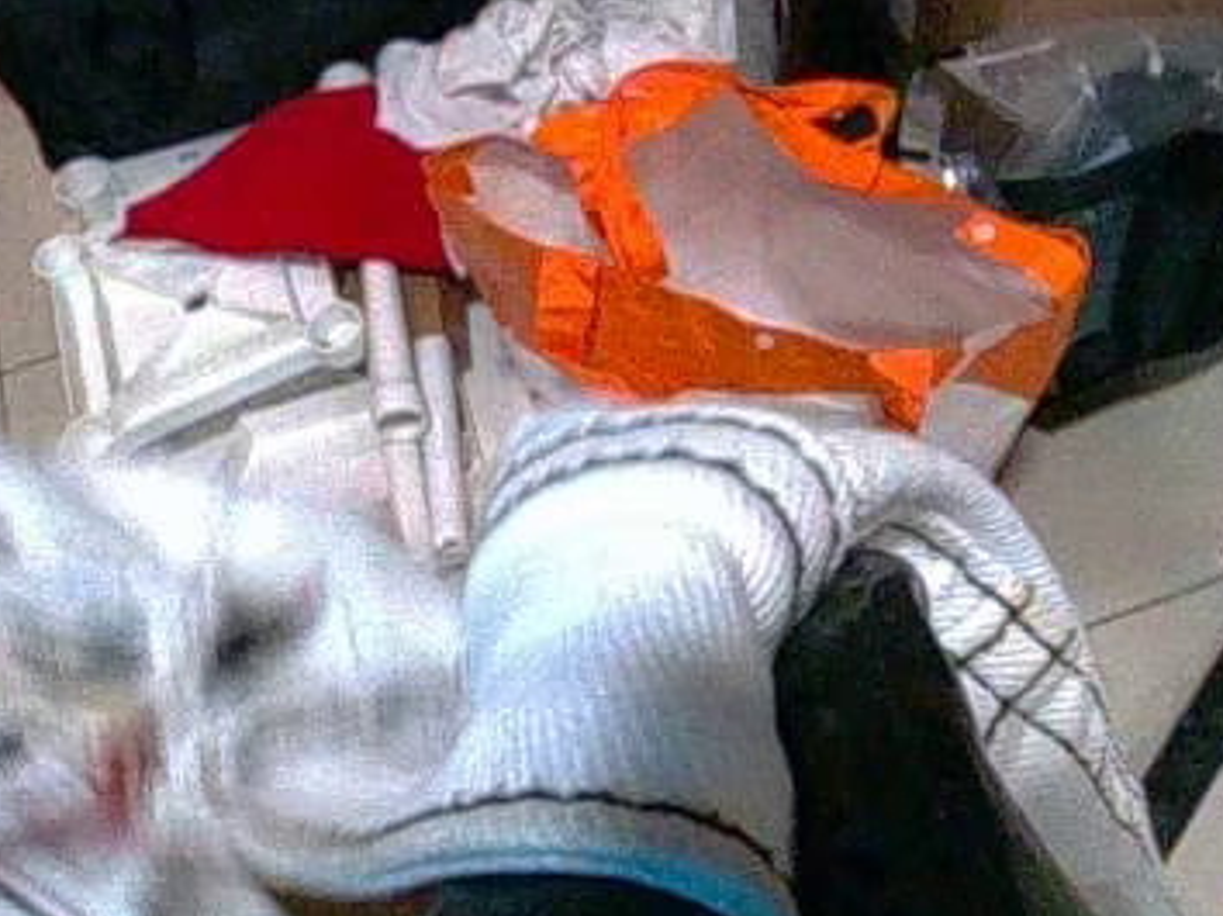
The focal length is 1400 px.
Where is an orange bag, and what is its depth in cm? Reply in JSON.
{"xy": [696, 229], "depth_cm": 82.6}
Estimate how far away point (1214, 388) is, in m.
1.021
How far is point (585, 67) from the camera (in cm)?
110.0
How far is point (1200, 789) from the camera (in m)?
0.846
